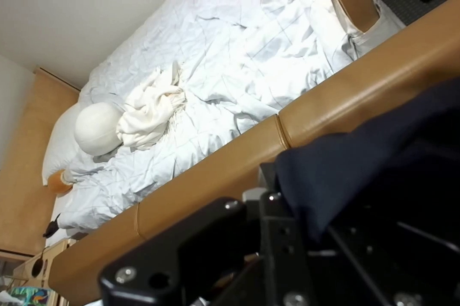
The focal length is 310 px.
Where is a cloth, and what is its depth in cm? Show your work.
Pixel: (155, 98)
Endpoints: (124, 145), (179, 67)
Apparent span = sqrt((179 - 124)**2 + (145 - 67)**2) = 95 px
Actual span ~ 52.2 cm
Depth = focal length * actual span / apparent span = 310 * 52.2 / 95 = 170.3 cm
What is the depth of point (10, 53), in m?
2.585
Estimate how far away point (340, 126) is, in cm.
80.6
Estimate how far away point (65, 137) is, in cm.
225.0
